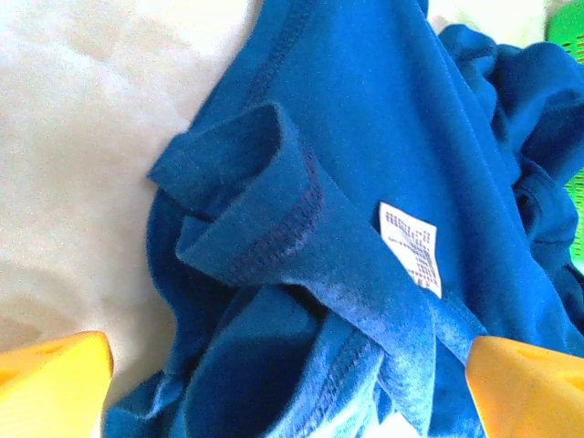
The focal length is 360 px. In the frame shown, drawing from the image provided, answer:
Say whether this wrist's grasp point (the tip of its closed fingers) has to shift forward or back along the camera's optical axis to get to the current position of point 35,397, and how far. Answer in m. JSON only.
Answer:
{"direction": "back", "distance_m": 0.026}

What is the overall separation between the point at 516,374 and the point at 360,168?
0.086m

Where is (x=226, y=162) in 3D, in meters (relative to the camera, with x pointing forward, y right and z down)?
(0.111, -0.018, -0.018)

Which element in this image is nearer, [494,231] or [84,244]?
[84,244]

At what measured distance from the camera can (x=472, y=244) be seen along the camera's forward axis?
16.2 cm

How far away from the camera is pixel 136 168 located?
11.1 cm

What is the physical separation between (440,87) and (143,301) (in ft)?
0.471

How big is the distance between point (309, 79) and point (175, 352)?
0.335 feet

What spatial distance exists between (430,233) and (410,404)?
0.070 meters

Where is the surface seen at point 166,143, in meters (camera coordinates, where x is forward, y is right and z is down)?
(0.117, -0.039, -0.025)

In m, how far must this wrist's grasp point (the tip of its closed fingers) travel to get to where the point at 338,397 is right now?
0.020

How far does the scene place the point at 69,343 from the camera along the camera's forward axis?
8.3 centimetres

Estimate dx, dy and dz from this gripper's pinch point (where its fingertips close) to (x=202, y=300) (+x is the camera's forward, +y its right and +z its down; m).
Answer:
(0.021, -0.028, -0.009)

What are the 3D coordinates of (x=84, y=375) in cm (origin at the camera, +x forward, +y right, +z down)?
(8.3, -4.7, 3.6)

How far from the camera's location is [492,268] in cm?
16.1

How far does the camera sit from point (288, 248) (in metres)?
0.090

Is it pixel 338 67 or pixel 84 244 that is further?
pixel 338 67

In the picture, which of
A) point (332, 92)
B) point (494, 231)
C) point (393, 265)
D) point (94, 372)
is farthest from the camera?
point (494, 231)

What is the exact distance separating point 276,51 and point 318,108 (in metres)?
0.025

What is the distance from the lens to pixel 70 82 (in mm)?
98

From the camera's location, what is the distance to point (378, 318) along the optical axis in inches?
4.01

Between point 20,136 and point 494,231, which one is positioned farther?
point 494,231

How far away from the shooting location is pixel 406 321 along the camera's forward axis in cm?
10.9

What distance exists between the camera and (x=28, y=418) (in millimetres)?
67

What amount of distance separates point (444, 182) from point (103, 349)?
0.479 ft

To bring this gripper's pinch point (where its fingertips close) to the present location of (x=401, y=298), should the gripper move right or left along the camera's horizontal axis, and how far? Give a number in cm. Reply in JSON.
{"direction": "right", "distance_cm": 3.4}

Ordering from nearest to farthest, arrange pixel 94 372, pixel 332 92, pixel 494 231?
pixel 94 372, pixel 332 92, pixel 494 231
